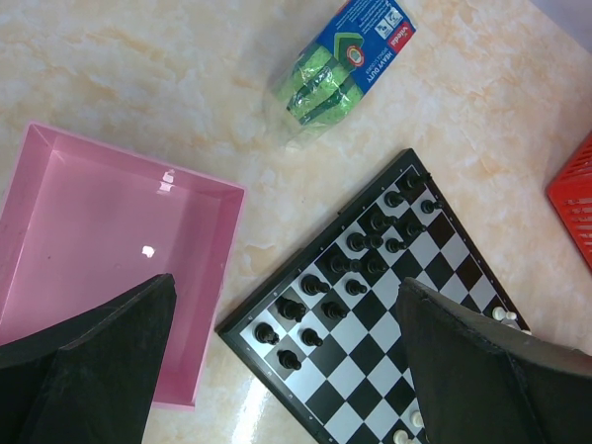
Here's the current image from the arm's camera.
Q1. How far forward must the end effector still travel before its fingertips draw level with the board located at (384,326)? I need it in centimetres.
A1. 11 centimetres

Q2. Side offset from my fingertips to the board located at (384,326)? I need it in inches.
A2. right 4 inches

